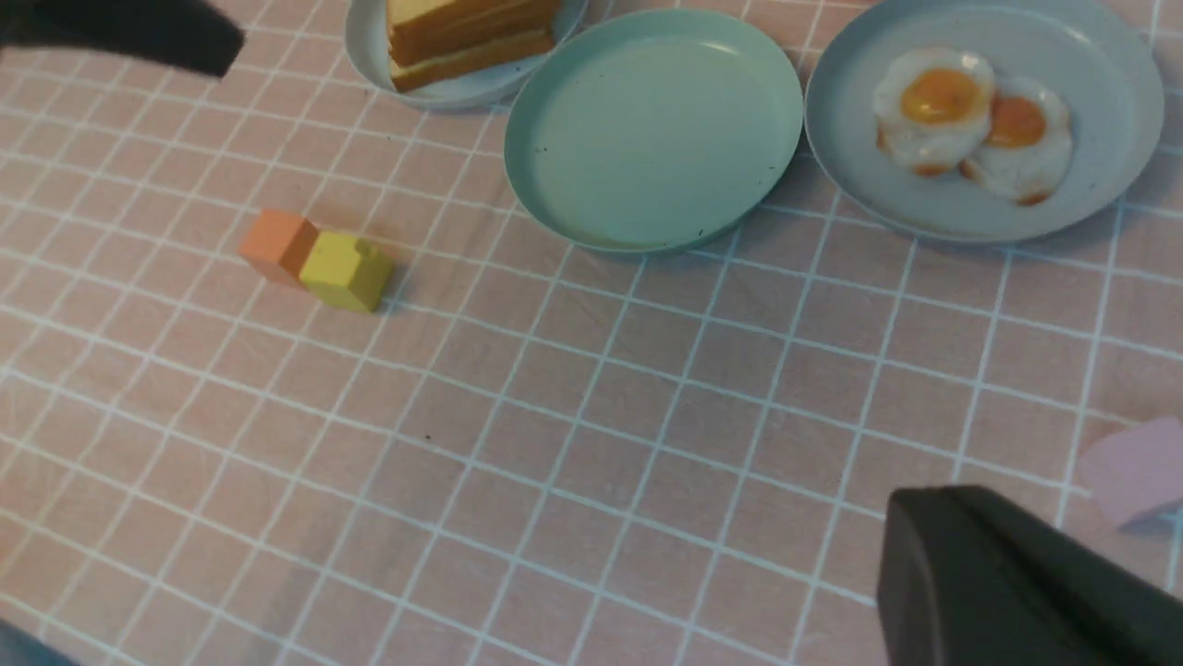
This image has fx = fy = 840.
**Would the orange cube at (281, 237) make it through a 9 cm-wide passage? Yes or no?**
Yes

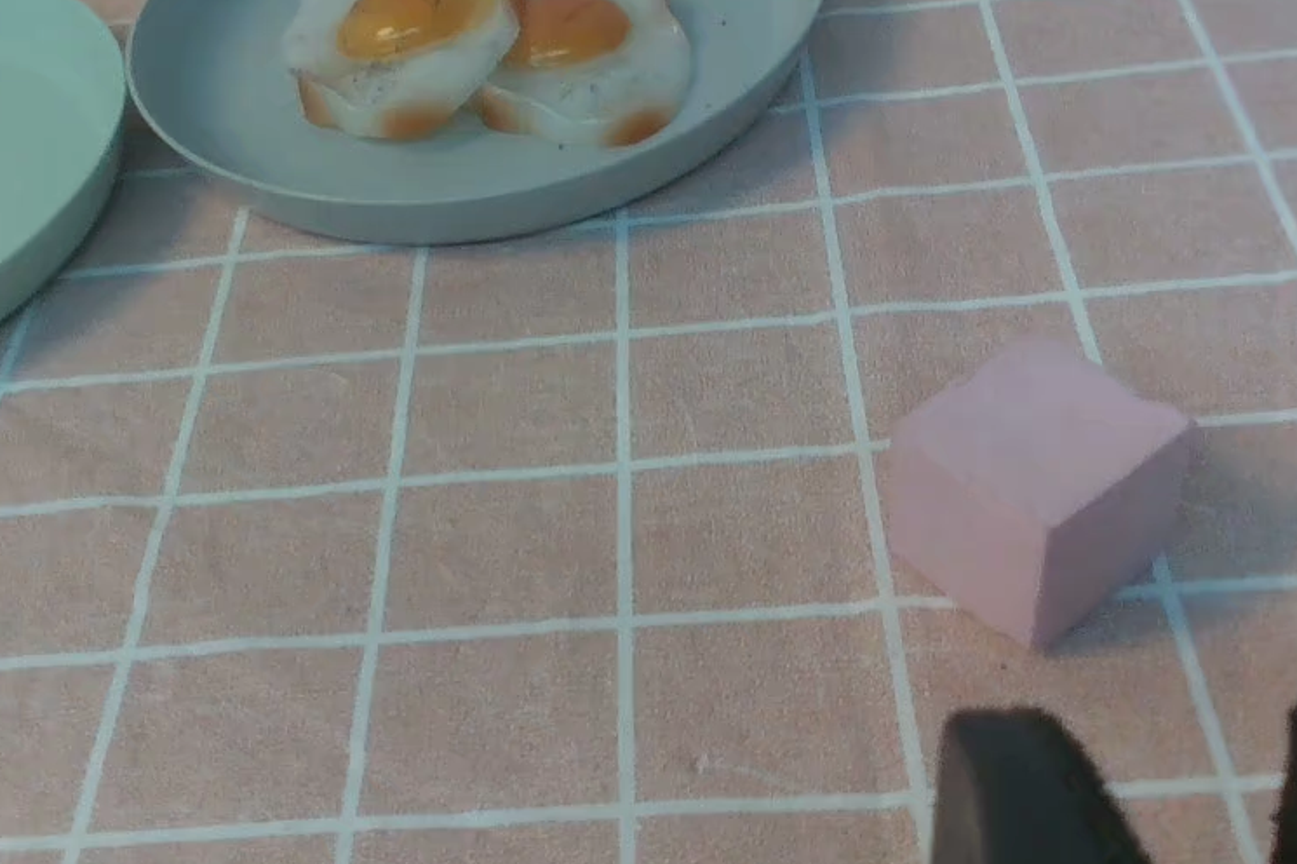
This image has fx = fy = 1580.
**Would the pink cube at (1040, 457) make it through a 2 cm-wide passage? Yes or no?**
No

